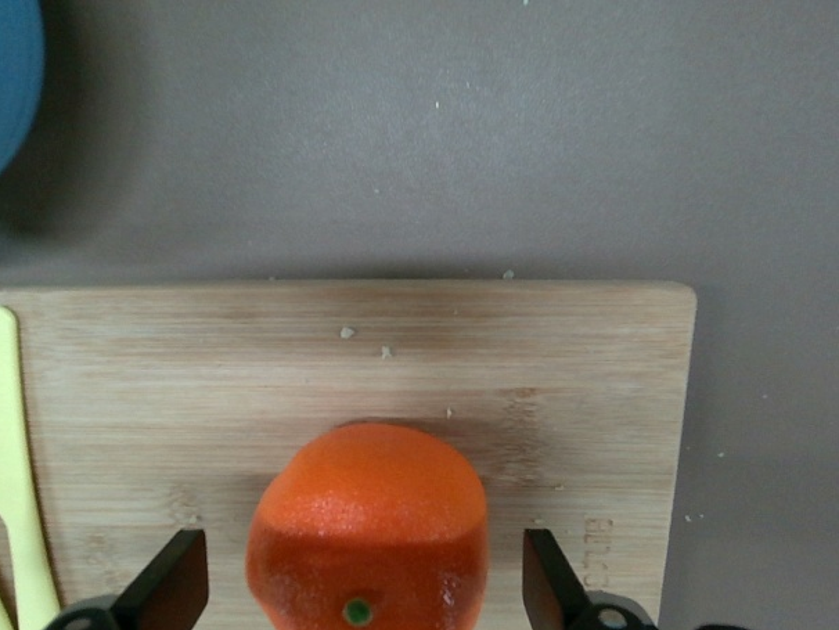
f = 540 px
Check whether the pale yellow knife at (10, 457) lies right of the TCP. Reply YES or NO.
NO
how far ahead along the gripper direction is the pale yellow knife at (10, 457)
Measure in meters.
About 0.028 m.
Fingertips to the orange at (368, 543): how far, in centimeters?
It measures 2.4 cm.
